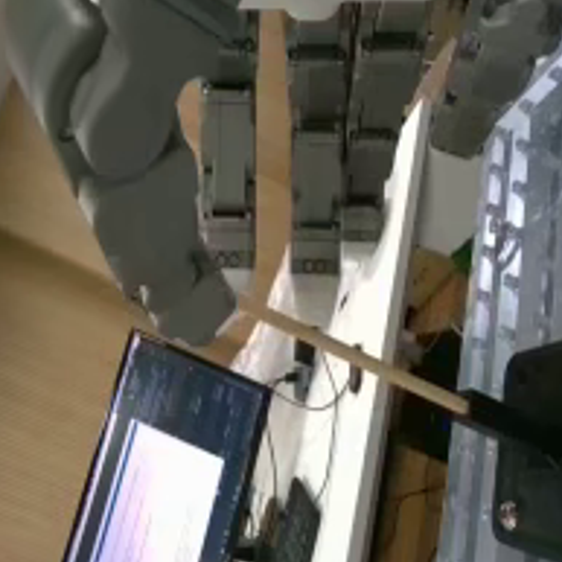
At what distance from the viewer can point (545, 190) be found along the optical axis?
23.1 cm

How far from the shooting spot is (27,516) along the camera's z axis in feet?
7.668

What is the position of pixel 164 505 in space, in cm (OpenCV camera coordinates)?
(-23.9, 34.7, 81.5)

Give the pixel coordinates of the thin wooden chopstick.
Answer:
(359, 356)

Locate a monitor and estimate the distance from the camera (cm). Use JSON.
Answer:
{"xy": [164, 476], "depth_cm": 82.4}

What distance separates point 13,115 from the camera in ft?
7.954

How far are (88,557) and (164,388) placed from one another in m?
0.289

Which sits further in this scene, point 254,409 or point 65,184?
point 65,184

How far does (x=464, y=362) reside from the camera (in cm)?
25.5

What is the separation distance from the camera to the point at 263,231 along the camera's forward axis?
250.7 cm

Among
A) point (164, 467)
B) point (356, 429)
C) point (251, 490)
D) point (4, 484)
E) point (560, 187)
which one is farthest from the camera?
point (4, 484)

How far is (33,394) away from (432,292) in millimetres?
2334

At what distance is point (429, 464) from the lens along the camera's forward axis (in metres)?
1.503

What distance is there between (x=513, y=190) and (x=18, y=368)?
2.816m

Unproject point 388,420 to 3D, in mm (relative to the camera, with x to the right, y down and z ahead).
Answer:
(153, 150, 561)

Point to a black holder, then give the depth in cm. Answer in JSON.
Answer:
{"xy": [548, 452], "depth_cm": 16.2}

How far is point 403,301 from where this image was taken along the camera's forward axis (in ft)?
1.919

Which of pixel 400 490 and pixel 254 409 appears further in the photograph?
pixel 400 490

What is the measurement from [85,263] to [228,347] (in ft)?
3.041

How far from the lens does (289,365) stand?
972mm
